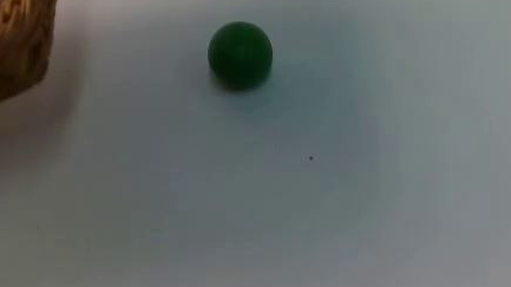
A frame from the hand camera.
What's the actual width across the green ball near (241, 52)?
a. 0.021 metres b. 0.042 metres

b

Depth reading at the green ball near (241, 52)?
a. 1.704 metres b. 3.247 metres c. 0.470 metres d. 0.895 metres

c

